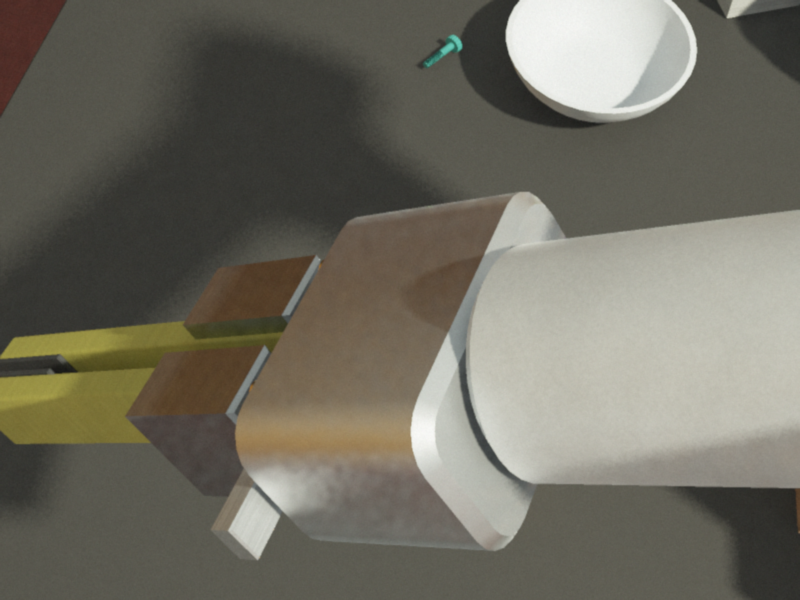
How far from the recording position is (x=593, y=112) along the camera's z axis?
611 mm

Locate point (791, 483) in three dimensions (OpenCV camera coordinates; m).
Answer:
(0.062, 0.029, 0.192)

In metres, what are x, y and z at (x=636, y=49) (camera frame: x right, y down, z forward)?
(0.130, -0.137, 0.666)

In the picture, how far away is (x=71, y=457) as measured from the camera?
54.0 cm

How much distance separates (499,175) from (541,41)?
8.9 centimetres

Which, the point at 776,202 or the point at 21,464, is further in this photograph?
the point at 776,202

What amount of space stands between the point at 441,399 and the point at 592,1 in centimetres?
50.2

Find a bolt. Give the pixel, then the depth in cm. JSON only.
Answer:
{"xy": [450, 46], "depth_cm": 66.5}

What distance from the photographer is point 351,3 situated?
2.262 feet

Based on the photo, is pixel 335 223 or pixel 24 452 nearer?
pixel 24 452

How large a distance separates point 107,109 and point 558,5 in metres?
0.250

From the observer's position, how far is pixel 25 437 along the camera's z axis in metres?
0.326

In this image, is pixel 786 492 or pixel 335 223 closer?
pixel 786 492

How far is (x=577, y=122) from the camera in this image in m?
0.647

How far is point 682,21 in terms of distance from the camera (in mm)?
644

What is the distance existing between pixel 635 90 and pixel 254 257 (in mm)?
225

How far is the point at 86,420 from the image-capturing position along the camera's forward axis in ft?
0.992

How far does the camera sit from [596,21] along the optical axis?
67.2cm
